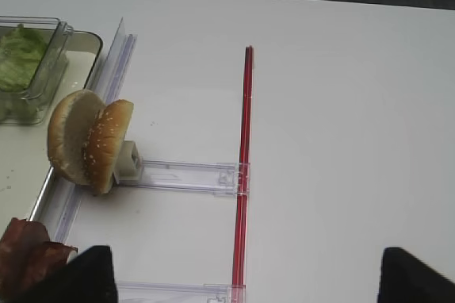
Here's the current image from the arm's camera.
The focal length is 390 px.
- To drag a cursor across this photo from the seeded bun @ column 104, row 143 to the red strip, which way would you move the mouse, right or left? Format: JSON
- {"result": "right"}
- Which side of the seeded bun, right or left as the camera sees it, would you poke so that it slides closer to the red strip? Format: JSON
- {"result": "left"}
